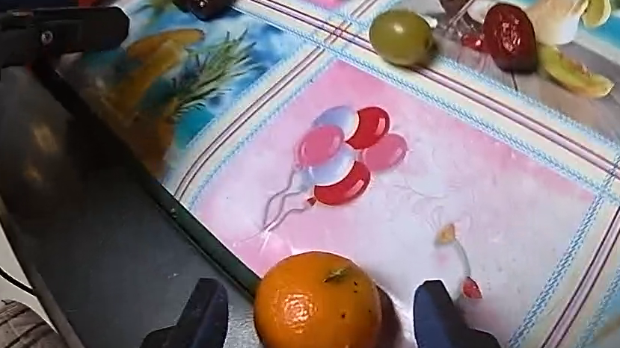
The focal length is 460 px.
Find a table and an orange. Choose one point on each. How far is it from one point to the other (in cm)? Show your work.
Table: at (493, 181), depth ≈ 15.6 cm
Orange: at (318, 312), depth ≈ 11.6 cm
Offset in the image plane ≈ 7.1 cm
Depth offset = 15.6 - 11.6 = 4.0 cm
Distance = √(offset in the image plane² + depth offset²) = √(7.1² + 4.0²) = 8.1 cm
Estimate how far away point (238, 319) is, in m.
0.150
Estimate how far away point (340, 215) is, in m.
0.163
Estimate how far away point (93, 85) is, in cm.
23.6
